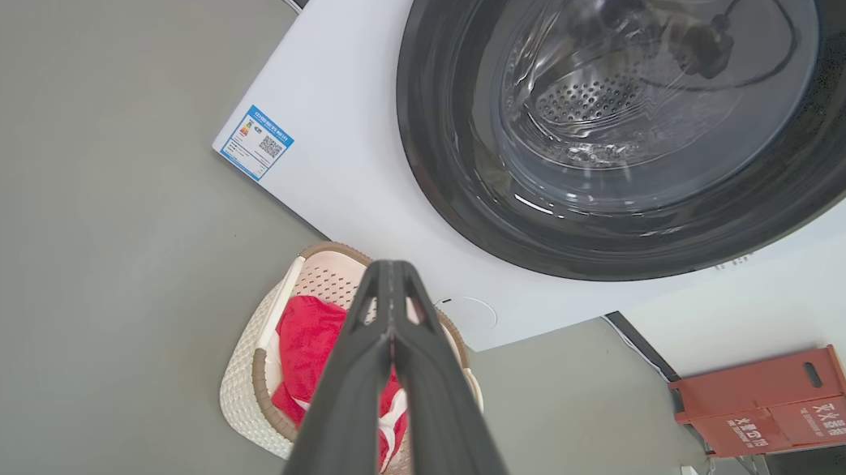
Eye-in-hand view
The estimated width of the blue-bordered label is 0.071 metres.
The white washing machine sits 0.486 metres from the camera.
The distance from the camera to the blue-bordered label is 0.578 metres.
